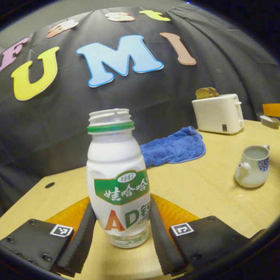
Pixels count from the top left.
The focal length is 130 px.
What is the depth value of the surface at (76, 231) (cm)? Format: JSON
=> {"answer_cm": 6}
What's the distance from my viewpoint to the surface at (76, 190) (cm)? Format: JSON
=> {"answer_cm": 37}
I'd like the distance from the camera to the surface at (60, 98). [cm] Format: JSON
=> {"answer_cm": 46}
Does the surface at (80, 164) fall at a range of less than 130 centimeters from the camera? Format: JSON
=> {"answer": true}
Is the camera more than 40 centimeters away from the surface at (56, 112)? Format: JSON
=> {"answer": true}
